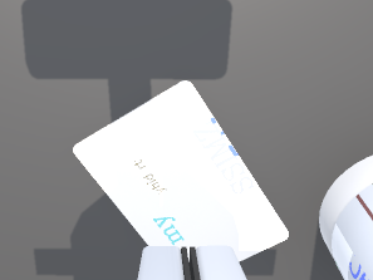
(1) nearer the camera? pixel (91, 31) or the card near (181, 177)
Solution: pixel (91, 31)
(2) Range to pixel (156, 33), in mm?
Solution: 168 mm
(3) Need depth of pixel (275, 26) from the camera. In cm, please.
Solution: 17.0 cm
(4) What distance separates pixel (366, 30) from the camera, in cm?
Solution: 17.4 cm
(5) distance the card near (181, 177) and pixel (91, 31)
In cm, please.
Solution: 6.9 cm
